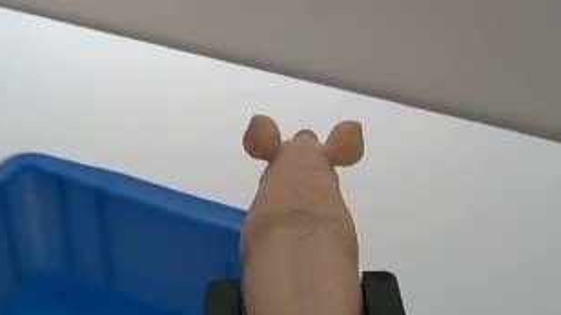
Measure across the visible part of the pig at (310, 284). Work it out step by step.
Actual size ≈ 2.5 cm
Opposite edges: (243, 284), (359, 284)
Size in the image = 359 - 243 = 116 px
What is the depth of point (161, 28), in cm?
61.1
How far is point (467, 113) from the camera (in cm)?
54.7
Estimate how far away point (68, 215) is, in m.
0.355
